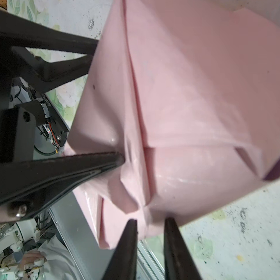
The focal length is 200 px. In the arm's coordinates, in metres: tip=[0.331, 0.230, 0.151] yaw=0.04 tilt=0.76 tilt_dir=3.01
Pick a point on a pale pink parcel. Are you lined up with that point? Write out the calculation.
Pale pink parcel: at (193, 69)
Spot straight below the gripper: (150, 228)
Error right in the image ≈ 0.019 m
Error up in the image ≈ 0.072 m
Image right, in the arm's axes = (cos(yaw), sin(yaw)) = (cos(0.04), sin(0.04)) = (0.999, 0.040)
Image up, in the arm's axes = (-sin(yaw), cos(yaw)) = (-0.040, 0.999)
Move = error right · image right + error up · image up = 0.019 · (0.999, 0.040) + 0.072 · (-0.040, 0.999) = (0.016, 0.073) m
New position = tip + move = (0.331, 0.230) + (0.016, 0.073) = (0.347, 0.303) m
Distance to move = √(0.016² + 0.073²) = 0.075 m
Lined up (within 0.02 m)? 0.075 ≥ 0.02, so no
